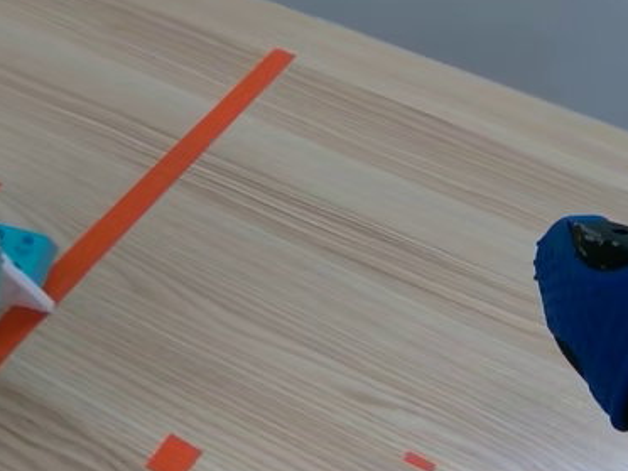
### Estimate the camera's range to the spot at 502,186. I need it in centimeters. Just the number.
46.3

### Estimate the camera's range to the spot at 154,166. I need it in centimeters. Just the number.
44.3

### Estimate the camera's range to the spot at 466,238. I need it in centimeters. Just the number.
42.9

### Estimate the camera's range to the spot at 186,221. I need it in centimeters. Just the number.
41.5

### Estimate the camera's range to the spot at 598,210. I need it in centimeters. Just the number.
45.7

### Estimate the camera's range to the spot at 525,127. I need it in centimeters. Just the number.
50.8

